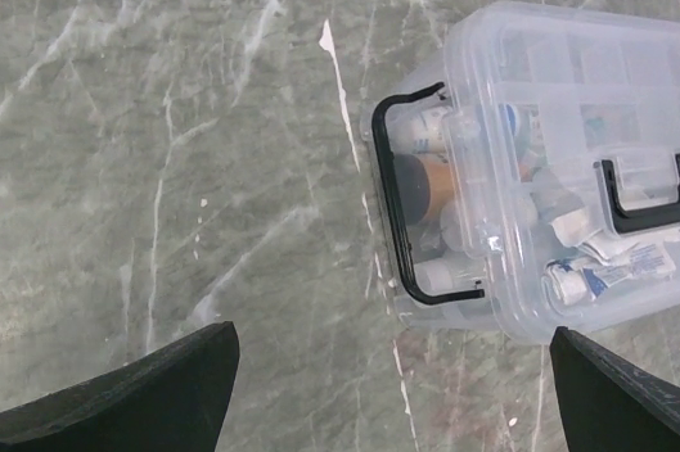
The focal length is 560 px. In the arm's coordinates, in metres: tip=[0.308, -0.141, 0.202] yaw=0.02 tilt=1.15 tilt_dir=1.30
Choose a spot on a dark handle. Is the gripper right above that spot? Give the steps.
Dark handle: at (383, 154)
Spot straight below the gripper: (220, 353)
Offset right in the picture ≈ 0.052 m
Offset up in the picture ≈ 0.098 m
Picture right, in the arm's axes = (cos(yaw), sin(yaw)) = (cos(0.02), sin(0.02)) = (1.000, 0.020)
Picture up, in the arm's axes = (-sin(yaw), cos(yaw)) = (-0.020, 1.000)
Move = offset right · picture right + offset up · picture up = 0.052 · (1.000, 0.020) + 0.098 · (-0.020, 1.000) = (0.050, 0.099) m
Goal = tip + move = (0.308, -0.141) + (0.050, 0.099) = (0.358, -0.042) m
Length of the move = √(0.050² + 0.099²) = 0.111 m
Lined up (within 0.02 m)? 0.111 ≥ 0.02, so no
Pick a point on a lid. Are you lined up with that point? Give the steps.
Lid: at (588, 129)
Spot straight below the gripper: (220, 353)
Offset right in the picture ≈ 0.144 m
Offset up in the picture ≈ 0.117 m
Picture right, in the arm's axes = (cos(yaw), sin(yaw)) = (cos(0.02), sin(0.02)) = (1.000, 0.020)
Picture up, in the arm's axes = (-sin(yaw), cos(yaw)) = (-0.020, 1.000)
Move = offset right · picture right + offset up · picture up = 0.144 · (1.000, 0.020) + 0.117 · (-0.020, 1.000) = (0.142, 0.120) m
Goal = tip + move = (0.308, -0.141) + (0.142, 0.120) = (0.450, -0.021) m
Length of the move = √(0.142² + 0.120²) = 0.186 m
Lined up (within 0.02 m)? 0.186 ≥ 0.02, so no
